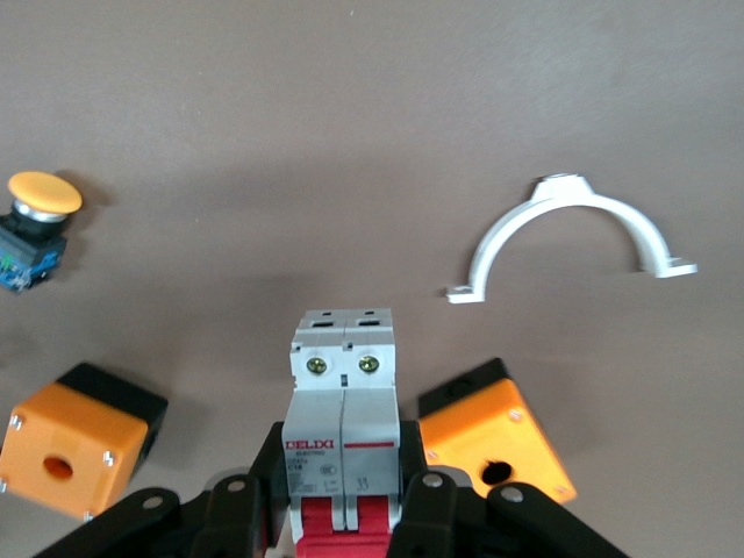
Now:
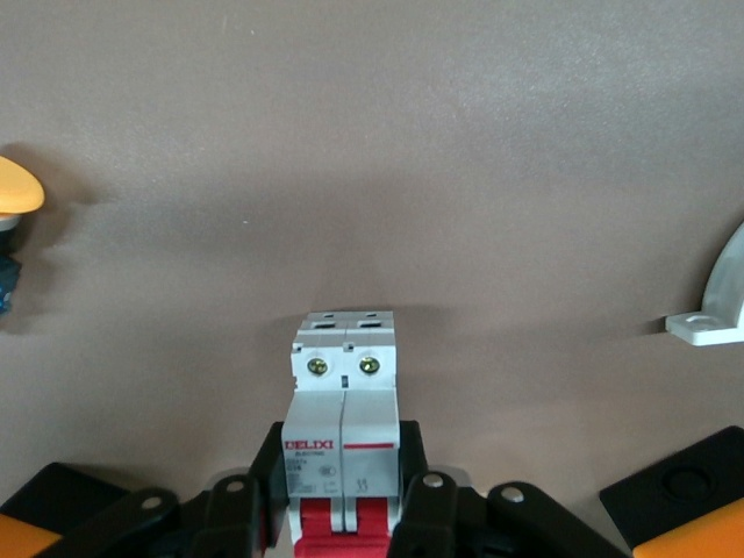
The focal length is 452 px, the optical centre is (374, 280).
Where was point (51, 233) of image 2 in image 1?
[84, 221]
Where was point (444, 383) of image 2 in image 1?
hidden
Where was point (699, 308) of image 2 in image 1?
[466, 282]
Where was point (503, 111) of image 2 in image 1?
[343, 161]
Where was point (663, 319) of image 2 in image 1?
[445, 288]
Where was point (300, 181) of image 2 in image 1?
[228, 197]
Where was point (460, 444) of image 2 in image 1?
hidden
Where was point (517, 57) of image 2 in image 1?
[349, 131]
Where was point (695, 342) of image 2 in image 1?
[453, 301]
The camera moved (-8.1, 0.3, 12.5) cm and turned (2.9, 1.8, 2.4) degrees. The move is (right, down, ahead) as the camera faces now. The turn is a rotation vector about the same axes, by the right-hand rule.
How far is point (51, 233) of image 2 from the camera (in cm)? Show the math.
Match in image 1: (84, 221)
Lens distortion: small
Without the rotation = (84, 221) rotated by (-2.9, -1.8, -2.4) degrees = (63, 256)
Parallax in y = 256 - 233 = 23 px
Pixels from centre = 256 - 280 = -24 px
Depth = (focal length · move down - pixels from centre · move ahead) / parallax = (452 · 0.3 - (-24) · 12.5) / 23 = (135.6 - (-300)) / 23 = 435.6 / 23 = 18.9 cm
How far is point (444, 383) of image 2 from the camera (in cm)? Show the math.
Match in image 1: hidden, so can't triangulate
Estimated depth ≈ 20.1 cm
